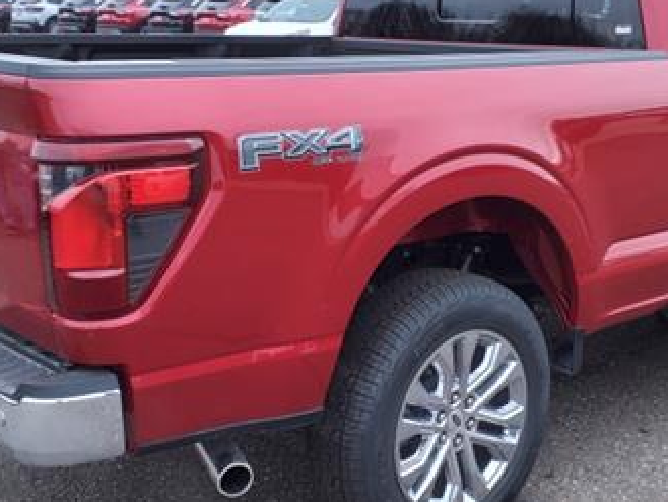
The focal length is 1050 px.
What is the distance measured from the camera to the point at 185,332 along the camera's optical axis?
2.42 m

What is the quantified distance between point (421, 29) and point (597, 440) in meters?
1.86

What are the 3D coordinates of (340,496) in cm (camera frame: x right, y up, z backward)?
(2, -65, -281)

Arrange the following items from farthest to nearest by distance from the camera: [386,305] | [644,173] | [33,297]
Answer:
1. [644,173]
2. [386,305]
3. [33,297]

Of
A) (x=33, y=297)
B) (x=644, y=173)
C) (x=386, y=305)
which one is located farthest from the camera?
(x=644, y=173)

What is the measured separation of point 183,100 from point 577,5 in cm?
199

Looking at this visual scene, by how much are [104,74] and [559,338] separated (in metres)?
1.95

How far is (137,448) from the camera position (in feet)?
8.08

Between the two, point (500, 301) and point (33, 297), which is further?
point (500, 301)

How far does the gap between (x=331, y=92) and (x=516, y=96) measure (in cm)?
70

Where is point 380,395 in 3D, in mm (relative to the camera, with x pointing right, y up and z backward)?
(124, -378, -2760)

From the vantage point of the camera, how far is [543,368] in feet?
10.5

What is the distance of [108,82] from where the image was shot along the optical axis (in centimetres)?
224

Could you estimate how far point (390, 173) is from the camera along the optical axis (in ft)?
8.80

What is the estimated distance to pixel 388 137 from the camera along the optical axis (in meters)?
2.67

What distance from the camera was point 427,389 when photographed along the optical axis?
2.97m

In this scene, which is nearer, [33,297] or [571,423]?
[33,297]

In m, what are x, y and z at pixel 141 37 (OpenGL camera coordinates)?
(-0.78, 0.87, -4.33)

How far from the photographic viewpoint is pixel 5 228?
7.95ft

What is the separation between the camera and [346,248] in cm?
263

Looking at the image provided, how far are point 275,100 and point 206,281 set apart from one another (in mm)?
447

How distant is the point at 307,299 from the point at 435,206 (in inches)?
18.2
